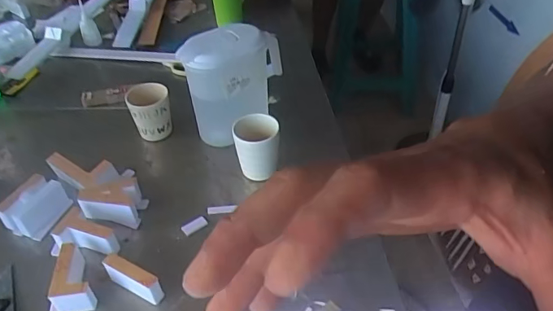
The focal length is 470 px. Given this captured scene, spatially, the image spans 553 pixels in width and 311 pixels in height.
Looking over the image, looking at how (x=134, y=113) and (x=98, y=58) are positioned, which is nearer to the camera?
(x=134, y=113)

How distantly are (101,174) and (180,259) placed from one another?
0.21 metres

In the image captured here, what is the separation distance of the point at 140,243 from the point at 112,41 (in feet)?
2.38

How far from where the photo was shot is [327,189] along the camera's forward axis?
140mm

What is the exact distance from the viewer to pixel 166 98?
84.8cm

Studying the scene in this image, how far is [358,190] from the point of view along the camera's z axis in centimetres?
14.0

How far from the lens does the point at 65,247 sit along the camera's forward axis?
25.15 inches

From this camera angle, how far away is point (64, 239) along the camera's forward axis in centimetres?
67.3

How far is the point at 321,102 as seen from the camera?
46.27 inches

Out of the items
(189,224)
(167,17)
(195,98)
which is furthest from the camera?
(167,17)

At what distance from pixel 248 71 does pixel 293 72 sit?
0.36 m

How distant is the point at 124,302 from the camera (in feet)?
2.07

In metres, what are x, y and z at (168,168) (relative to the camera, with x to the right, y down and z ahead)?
(-0.193, 0.024, 0.839)

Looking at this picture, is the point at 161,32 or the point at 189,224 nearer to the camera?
the point at 189,224

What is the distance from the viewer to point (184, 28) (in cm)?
123.8

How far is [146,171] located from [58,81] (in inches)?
18.57

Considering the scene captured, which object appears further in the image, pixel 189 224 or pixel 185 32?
pixel 185 32

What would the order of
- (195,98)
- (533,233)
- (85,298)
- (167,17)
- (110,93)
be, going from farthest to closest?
(167,17)
(110,93)
(195,98)
(85,298)
(533,233)

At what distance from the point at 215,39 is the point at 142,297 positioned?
1.331 feet

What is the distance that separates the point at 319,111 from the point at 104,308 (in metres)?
0.72

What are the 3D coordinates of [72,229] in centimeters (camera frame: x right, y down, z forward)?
(-29.1, 10.5, 66.9)

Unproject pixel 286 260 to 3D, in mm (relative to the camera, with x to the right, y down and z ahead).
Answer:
(3, 28, 127)

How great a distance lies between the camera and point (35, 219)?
724 millimetres
